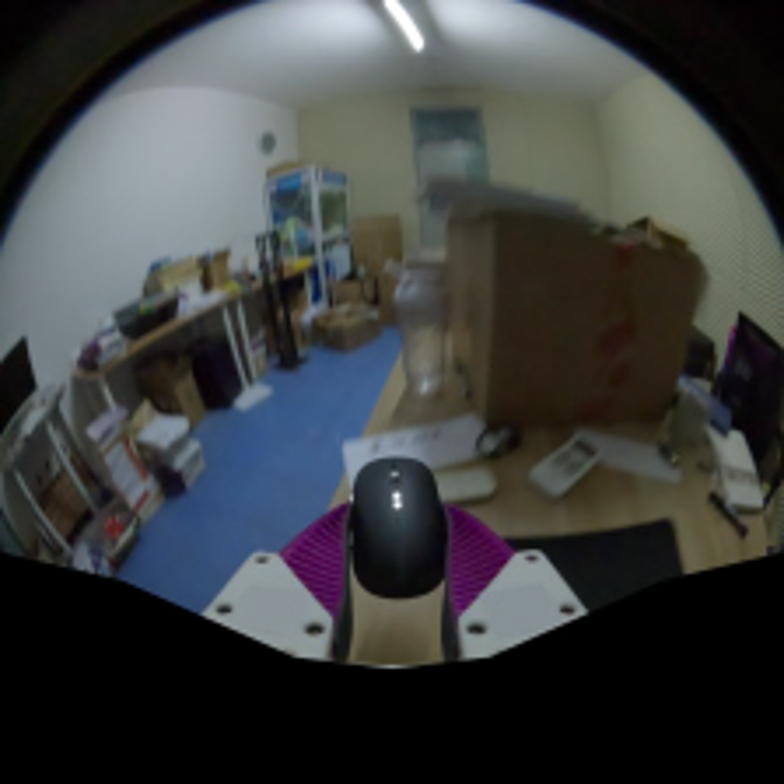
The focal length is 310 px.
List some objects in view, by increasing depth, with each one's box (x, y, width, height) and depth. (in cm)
large cardboard box: [448, 210, 256, 217], 35.7 cm
white paper sheet: [578, 430, 104, 53], 35.8 cm
white calculator: [528, 434, 70, 63], 35.9 cm
white paper sheet: [343, 413, 140, 73], 43.9 cm
clear plastic jar: [396, 259, 52, 137], 47.1 cm
large cardboard box: [136, 357, 70, 70], 156.7 cm
large cardboard box: [144, 256, 59, 38], 172.4 cm
large cardboard box: [200, 248, 31, 42], 197.2 cm
large cardboard box: [312, 304, 70, 46], 253.6 cm
large cardboard box: [350, 217, 52, 59], 292.9 cm

